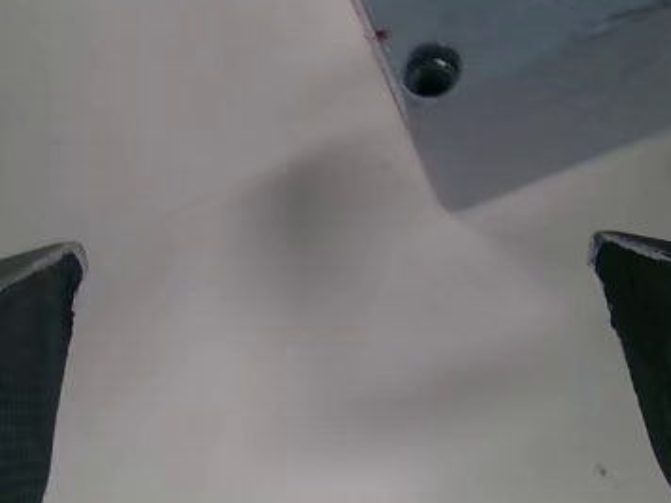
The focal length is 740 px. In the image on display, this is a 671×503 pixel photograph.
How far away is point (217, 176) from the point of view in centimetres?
16.3

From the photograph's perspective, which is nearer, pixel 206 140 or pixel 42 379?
pixel 42 379

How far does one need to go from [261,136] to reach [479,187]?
5.1 centimetres

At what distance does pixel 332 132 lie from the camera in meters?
0.160

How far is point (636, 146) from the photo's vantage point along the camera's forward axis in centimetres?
14.5

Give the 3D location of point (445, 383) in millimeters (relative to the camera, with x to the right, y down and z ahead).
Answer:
(20, 24, 141)

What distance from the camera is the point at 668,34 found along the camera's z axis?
0.103 meters

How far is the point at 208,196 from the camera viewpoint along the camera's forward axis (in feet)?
0.534

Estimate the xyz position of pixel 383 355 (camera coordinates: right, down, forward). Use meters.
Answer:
(0.009, 0.020, 0.146)

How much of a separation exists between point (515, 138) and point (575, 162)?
0.028 meters

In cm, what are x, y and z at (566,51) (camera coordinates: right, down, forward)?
(3.0, -2.6, 9.8)

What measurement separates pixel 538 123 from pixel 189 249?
0.079 meters

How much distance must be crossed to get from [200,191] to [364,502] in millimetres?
73

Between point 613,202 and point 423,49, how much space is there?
0.061 meters

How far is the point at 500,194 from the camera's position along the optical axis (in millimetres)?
149

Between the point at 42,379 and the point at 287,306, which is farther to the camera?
the point at 287,306

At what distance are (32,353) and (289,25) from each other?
0.358 ft

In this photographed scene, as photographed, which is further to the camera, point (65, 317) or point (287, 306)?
point (287, 306)

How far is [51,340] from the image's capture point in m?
0.087

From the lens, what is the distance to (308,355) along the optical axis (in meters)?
0.150

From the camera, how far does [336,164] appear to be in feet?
0.519
